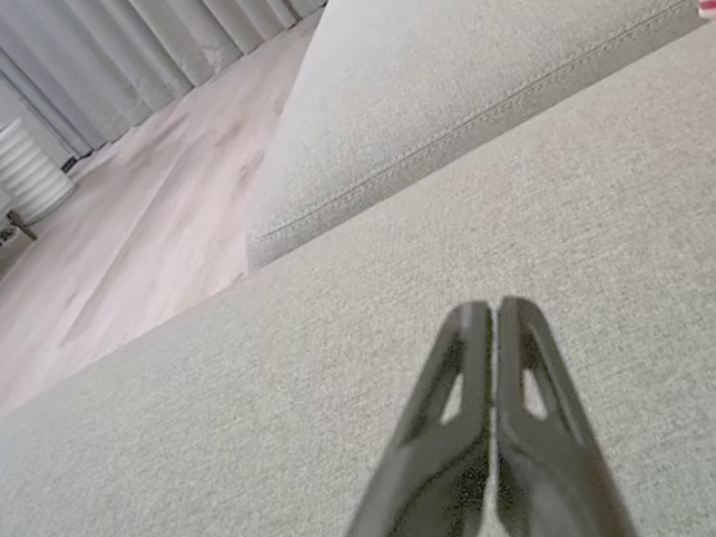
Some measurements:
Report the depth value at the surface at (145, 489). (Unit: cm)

32.1

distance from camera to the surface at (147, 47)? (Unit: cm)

384.4

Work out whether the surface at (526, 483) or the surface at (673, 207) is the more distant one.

surface at (673, 207)

